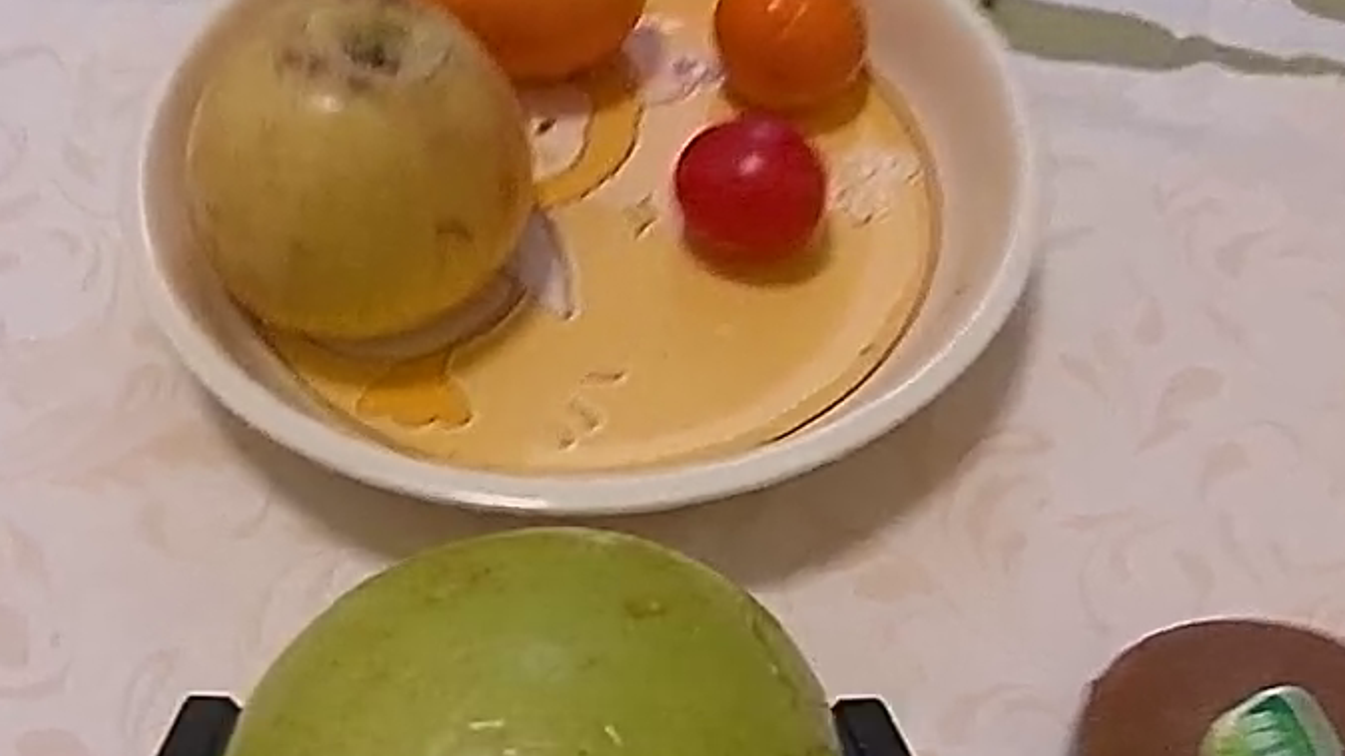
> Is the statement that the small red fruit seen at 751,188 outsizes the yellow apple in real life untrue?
yes
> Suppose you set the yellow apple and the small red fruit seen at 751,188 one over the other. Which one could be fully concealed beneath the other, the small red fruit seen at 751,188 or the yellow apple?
the small red fruit
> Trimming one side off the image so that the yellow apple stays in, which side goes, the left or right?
right
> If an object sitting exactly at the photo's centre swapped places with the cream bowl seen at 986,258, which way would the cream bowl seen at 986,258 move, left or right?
left
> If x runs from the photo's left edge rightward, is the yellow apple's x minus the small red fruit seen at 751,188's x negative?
yes
